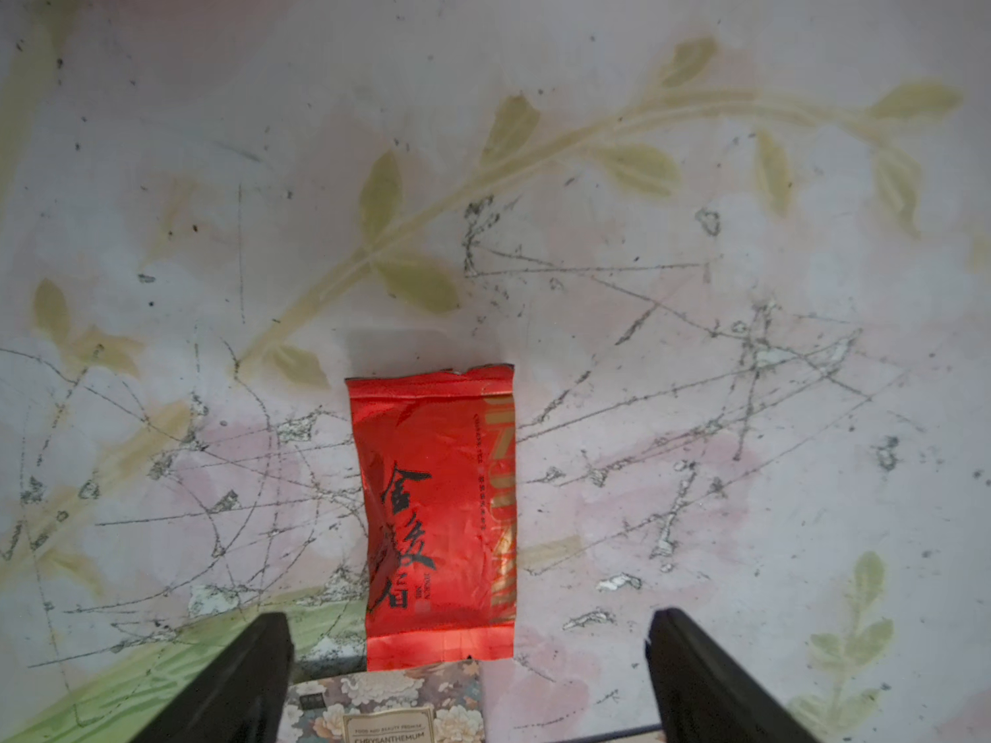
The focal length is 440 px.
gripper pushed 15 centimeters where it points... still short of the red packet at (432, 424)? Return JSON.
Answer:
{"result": false}
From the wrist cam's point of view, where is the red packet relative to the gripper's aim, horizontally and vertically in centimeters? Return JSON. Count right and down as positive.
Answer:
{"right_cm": -1.2, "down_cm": -1.1}
